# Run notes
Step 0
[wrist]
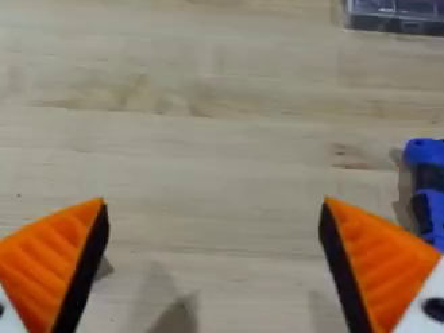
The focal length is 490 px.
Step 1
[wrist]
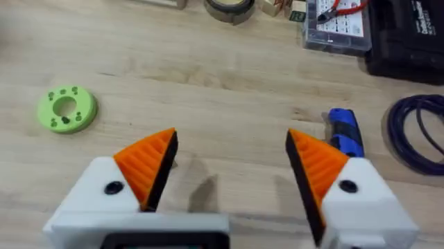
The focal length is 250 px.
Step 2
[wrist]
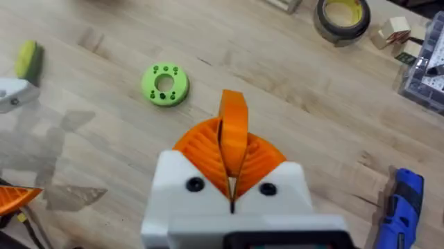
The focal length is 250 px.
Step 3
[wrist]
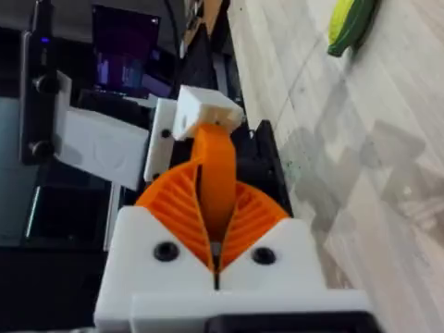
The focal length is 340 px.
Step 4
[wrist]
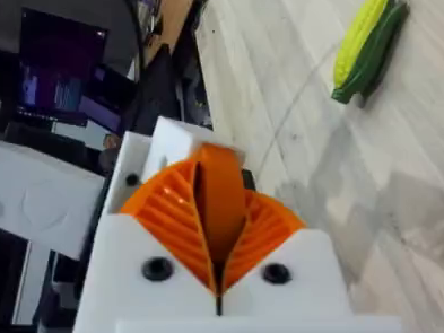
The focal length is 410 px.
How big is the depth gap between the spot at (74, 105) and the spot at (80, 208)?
1742 mm
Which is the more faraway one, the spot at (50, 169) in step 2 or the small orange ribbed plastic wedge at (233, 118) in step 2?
The spot at (50, 169) in step 2
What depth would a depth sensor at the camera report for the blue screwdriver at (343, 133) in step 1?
430 mm
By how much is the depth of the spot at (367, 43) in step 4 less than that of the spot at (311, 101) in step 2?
186 mm
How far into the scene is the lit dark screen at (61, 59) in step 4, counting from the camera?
1832 mm
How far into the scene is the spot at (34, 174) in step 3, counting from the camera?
4000 mm
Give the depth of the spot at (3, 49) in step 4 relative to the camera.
2803 mm
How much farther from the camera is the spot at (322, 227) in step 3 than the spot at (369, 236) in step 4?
51 mm
